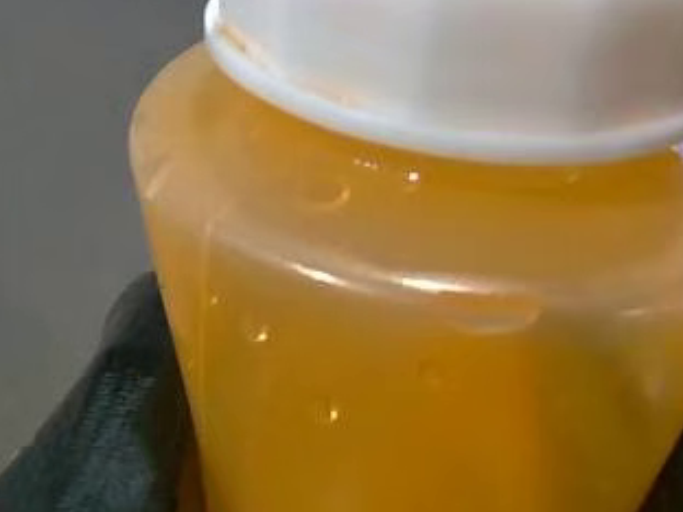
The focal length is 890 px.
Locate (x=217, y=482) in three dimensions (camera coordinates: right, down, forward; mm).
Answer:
(-9, 17, 67)

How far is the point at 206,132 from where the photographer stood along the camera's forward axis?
62mm

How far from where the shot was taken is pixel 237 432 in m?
0.063

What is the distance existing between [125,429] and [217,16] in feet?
0.097

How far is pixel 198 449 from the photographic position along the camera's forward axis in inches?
2.62

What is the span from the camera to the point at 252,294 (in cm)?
5.6

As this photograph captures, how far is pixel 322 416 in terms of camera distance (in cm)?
5.8

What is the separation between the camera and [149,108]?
2.60 inches

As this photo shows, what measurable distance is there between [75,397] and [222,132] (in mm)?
22

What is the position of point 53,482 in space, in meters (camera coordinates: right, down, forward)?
(-0.019, 0.015, 0.058)

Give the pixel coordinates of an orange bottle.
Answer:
(436, 405)

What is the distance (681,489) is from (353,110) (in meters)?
0.035

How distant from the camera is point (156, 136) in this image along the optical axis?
63 millimetres

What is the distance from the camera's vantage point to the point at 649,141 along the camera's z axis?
0.059 meters
